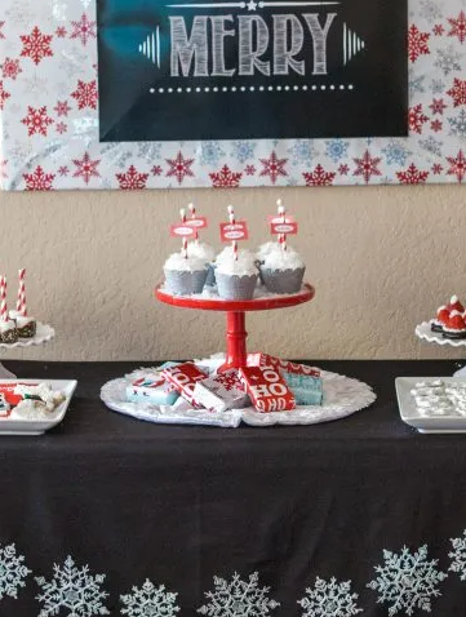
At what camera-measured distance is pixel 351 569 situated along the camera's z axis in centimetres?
217

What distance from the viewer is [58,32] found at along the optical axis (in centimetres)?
259

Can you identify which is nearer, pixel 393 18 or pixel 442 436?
pixel 442 436

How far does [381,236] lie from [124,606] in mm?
881

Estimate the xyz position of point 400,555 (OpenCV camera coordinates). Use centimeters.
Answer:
(26, 38, 217)

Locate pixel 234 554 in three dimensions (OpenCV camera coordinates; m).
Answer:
(0.00, 0.38, 2.18)

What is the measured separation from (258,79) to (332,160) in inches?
7.9

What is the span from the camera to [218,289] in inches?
90.1

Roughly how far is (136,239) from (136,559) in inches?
28.0

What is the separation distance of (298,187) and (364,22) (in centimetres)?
32

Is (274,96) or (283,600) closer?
(283,600)

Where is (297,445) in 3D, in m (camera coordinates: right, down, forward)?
(0.10, 0.21, 2.15)

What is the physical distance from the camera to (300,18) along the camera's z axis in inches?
101

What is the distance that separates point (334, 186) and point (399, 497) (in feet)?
2.32

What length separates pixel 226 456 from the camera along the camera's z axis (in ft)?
7.04

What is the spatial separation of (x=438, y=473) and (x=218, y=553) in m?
0.36

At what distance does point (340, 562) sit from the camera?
2173mm

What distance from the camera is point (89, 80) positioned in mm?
2601

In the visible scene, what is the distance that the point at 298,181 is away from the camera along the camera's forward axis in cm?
262

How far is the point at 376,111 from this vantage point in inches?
102
